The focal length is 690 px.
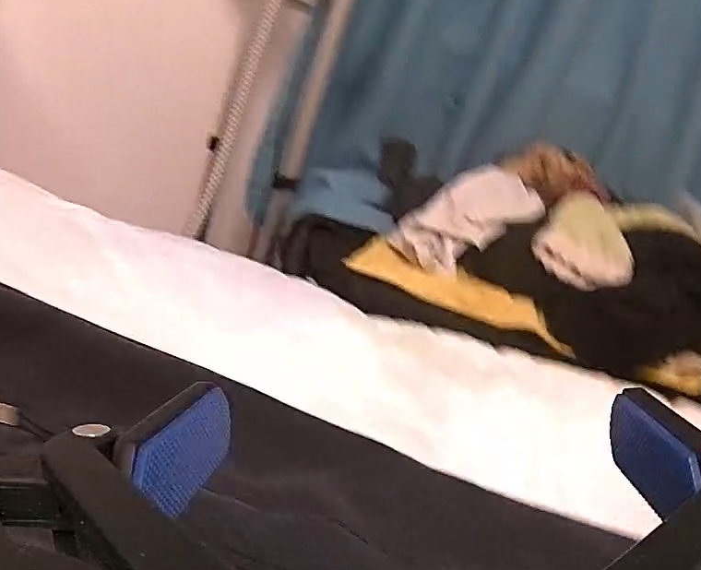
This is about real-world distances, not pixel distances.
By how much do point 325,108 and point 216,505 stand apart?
125.8 cm

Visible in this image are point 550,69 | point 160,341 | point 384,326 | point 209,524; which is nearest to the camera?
point 209,524

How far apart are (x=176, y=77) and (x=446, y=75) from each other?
2.020 feet

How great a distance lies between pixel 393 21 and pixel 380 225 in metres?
0.454

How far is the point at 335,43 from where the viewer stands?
44.64 inches

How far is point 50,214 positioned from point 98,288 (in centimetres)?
10.4

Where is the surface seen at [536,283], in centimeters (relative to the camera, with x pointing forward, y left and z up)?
(111.4, -30.4, 0.1)

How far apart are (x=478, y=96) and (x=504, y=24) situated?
0.167 meters

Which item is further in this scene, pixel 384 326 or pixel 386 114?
pixel 386 114

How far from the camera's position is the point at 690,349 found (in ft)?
3.619

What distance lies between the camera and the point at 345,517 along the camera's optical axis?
0.320 metres

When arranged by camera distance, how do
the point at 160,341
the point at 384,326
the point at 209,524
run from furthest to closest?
1. the point at 384,326
2. the point at 160,341
3. the point at 209,524

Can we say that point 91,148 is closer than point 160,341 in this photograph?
No

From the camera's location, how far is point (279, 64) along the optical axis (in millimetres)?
1295

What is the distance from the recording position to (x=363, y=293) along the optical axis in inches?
41.18

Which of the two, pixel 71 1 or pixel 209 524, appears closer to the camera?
pixel 209 524

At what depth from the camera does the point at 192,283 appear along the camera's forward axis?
519 mm

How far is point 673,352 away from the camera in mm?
1082

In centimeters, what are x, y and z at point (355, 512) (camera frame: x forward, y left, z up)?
(32.7, -0.1, -11.1)

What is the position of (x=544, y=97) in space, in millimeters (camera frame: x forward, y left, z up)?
(1447, -424, 411)

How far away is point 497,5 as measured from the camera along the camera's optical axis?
137.3cm

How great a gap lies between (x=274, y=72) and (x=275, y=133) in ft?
0.395

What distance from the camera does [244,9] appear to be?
1.451 m
